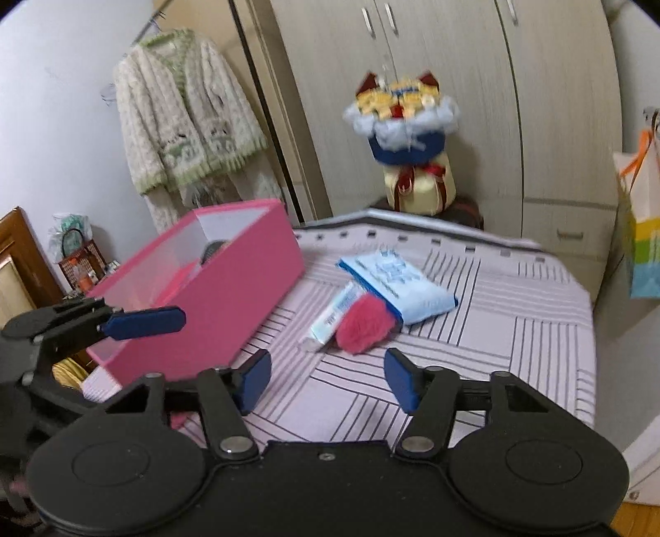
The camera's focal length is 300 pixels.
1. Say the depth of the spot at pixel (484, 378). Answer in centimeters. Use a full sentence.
The spot at pixel (484, 378) lies at roughly 23.5 cm from the camera.
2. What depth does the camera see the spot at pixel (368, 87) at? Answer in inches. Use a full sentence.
The range from the camera to the spot at pixel (368, 87) is 26.9 in.
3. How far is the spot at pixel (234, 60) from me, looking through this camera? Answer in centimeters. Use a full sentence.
The z-distance from the camera to the spot at pixel (234, 60) is 102.4 cm.
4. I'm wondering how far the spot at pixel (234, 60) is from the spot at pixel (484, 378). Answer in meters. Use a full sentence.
The spot at pixel (484, 378) and the spot at pixel (234, 60) sit about 1.419 m from each other.
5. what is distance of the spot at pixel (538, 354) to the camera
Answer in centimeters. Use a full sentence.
From the lens, the spot at pixel (538, 354) is about 23.4 cm away.
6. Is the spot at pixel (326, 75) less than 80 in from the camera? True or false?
True.
